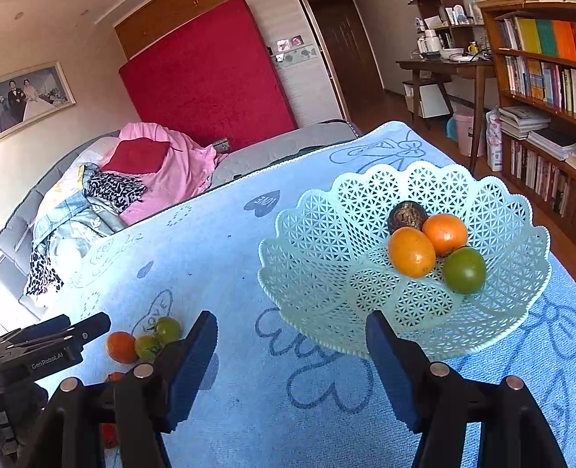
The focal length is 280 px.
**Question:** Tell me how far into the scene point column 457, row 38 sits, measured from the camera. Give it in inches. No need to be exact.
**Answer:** The distance between the lens and point column 457, row 38 is 53 in.

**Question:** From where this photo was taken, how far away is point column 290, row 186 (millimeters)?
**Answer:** In this image, the depth of point column 290, row 186 is roughly 434 mm.

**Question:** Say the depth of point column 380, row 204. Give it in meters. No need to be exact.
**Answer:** Point column 380, row 204 lies at roughly 0.27 m from the camera.

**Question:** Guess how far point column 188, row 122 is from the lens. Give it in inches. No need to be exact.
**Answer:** Point column 188, row 122 appears at a camera distance of 115 in.

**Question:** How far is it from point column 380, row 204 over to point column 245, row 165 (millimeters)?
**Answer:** The vector from point column 380, row 204 to point column 245, row 165 has a length of 1708 mm.

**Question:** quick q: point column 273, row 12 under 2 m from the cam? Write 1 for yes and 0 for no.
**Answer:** 0

